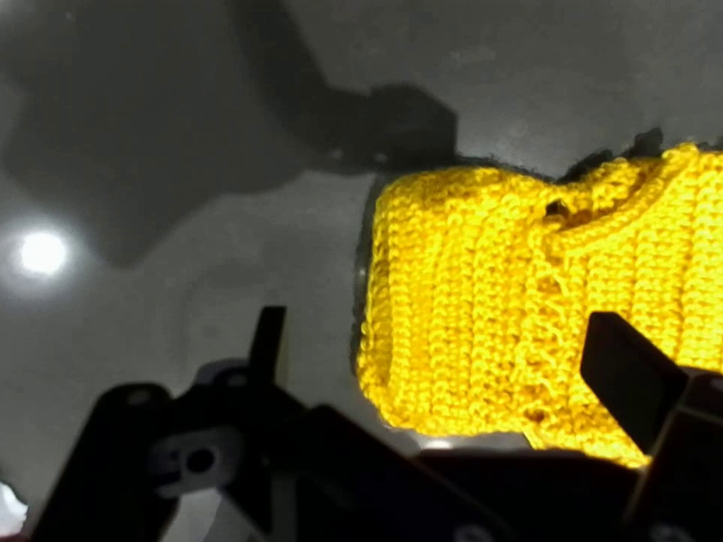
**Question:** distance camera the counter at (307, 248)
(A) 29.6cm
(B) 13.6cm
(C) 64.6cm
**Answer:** (A) 29.6cm

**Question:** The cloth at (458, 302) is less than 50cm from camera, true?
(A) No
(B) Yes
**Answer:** (B) Yes

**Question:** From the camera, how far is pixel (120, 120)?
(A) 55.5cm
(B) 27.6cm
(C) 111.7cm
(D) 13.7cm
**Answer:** (B) 27.6cm

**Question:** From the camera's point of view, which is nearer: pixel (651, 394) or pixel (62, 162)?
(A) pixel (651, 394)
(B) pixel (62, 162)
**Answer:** (A) pixel (651, 394)

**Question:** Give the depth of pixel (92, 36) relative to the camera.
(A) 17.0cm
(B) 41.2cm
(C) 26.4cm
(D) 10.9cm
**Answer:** (C) 26.4cm

